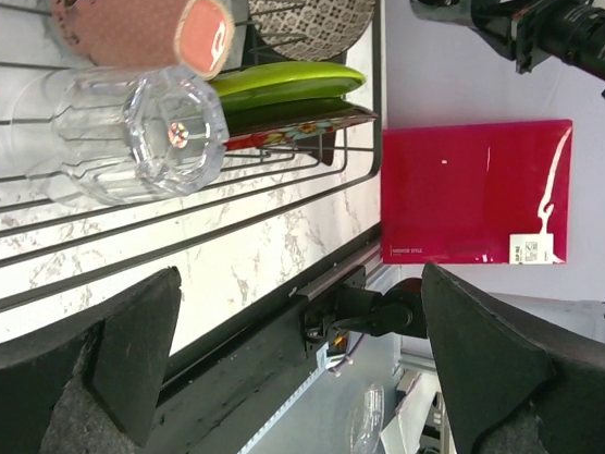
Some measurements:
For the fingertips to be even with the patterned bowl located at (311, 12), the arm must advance 30.7 centimetres.
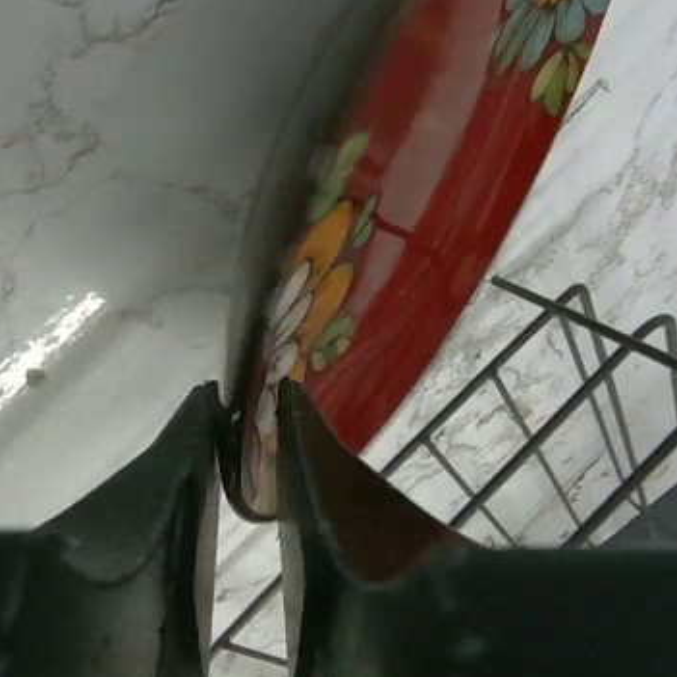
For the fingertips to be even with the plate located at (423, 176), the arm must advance 5.9 centimetres.
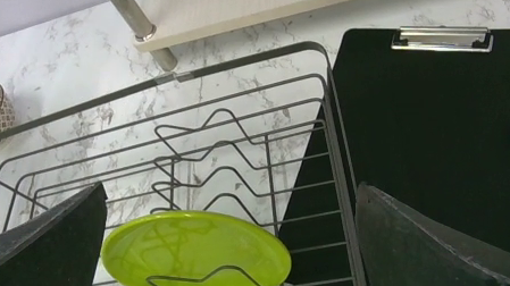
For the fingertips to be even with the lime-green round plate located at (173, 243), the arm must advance 7.4 centimetres.
